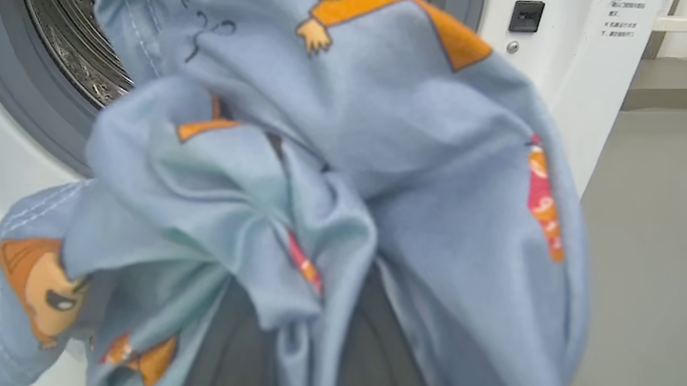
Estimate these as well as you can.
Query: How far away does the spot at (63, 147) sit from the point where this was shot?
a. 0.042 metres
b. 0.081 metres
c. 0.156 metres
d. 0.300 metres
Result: d
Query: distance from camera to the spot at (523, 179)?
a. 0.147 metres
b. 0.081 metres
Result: b
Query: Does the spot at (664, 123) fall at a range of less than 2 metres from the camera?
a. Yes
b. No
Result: a
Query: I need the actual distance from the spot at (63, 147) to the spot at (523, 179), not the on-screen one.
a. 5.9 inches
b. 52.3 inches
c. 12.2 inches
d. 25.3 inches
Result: c
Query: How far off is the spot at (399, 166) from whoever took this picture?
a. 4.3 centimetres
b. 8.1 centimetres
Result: b
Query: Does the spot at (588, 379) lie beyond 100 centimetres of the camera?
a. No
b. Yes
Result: a
